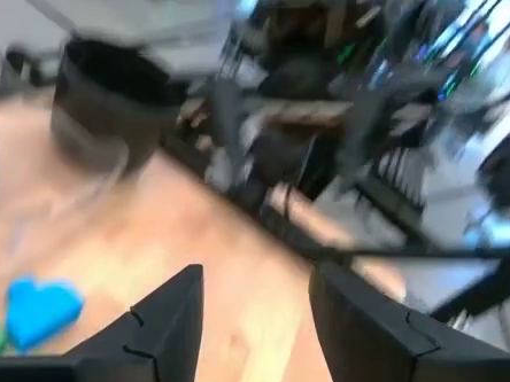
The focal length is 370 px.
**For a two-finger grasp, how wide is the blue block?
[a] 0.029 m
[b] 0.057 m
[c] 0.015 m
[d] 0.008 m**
b

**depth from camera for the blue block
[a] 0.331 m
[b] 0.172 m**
a

